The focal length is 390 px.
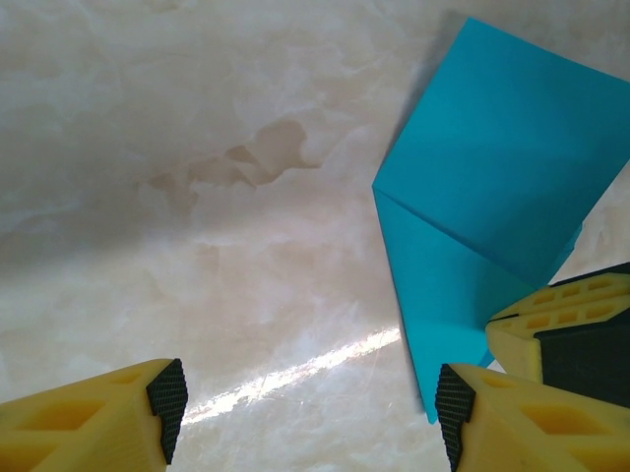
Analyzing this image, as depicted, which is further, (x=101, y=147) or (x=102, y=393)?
(x=101, y=147)

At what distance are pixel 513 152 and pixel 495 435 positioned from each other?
0.526ft

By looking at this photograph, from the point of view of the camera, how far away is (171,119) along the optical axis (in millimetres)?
171

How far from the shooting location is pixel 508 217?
19.2 cm

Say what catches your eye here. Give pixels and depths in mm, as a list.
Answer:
- paper plane (492, 187): 193 mm

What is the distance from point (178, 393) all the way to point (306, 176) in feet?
0.413

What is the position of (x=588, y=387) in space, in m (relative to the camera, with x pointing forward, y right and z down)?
(0.146, 0.107, 0.057)

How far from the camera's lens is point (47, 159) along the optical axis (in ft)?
0.511

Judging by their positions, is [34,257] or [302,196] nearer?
[34,257]

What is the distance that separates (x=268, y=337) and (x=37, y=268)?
0.104 m

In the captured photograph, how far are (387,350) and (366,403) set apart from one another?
0.031 m

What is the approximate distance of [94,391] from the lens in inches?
2.88

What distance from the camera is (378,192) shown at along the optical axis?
205 millimetres

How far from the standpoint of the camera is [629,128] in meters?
0.175

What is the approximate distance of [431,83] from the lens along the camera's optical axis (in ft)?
0.667

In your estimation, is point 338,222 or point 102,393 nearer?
point 102,393

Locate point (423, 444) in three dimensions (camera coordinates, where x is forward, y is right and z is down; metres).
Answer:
(0.226, 0.068, 0.121)

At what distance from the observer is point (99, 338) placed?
16.6cm
